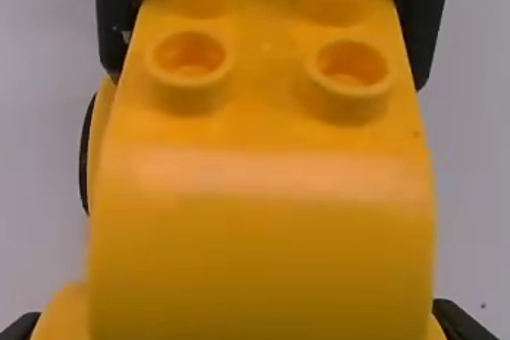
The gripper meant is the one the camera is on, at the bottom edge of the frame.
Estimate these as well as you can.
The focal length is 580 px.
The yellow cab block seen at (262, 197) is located two inches from the end effector's fingertips.
